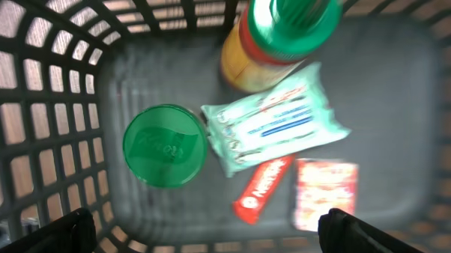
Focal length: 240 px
If they were matching objects, which would take up more pixels in this wrist-camera shot, the bottle at [285, 27] or the green lid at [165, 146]?
the bottle
Working left-to-right across the frame, which of the green lid and the bottle at [285, 27] gets handled last, the green lid or the bottle at [285, 27]?
the bottle
If the two objects switched spots, which would shift right in the camera's view, the green lid or the bottle at [285, 27]?
the green lid
Moving at the same steady speed straight from the camera, which could the gripper reach last, the bottle at [285, 27] or the green lid?
the green lid
If the photo were rotated 90 degrees clockwise, which would be further right: the bottle at [285, 27] or the green lid?
the bottle
